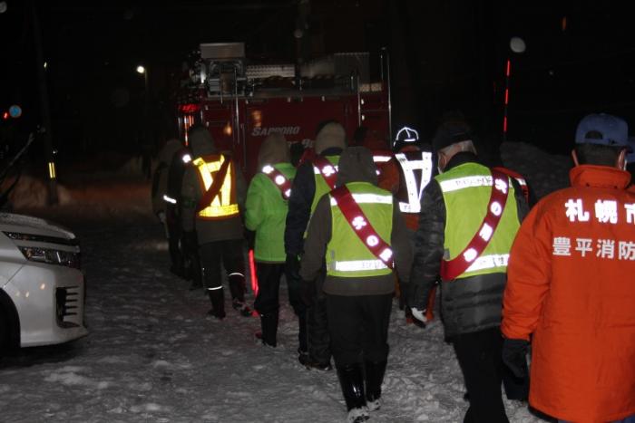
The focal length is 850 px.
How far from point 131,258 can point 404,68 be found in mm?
5854

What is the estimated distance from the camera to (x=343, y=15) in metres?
30.6

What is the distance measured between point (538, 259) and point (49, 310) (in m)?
4.44

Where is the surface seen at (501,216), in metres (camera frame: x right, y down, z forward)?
(1.01, 0.03, 4.64)

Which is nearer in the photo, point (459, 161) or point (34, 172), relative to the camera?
point (459, 161)

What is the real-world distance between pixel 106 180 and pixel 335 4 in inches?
476

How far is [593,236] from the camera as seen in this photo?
3408mm

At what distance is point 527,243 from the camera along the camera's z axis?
139 inches

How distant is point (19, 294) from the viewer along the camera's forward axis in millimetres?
6559

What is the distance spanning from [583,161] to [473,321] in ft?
4.35

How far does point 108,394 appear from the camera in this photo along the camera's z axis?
20.3 feet

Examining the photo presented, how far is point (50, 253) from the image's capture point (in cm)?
682

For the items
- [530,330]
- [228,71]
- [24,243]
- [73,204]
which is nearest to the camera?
[530,330]

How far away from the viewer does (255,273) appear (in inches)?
339

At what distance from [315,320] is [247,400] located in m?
0.87

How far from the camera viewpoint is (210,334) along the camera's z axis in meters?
8.26

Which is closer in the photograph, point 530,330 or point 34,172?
point 530,330

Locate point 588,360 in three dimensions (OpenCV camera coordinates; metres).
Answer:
(1.09, 0.60, 3.41)

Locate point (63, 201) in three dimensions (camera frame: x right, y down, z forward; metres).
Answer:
(-7.44, -0.29, 24.70)

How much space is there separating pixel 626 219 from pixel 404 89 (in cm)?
1171

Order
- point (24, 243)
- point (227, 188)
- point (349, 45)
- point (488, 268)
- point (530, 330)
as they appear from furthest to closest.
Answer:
point (349, 45) > point (227, 188) > point (24, 243) > point (488, 268) > point (530, 330)

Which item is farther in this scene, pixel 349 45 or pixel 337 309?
pixel 349 45

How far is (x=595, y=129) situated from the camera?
11.6 ft
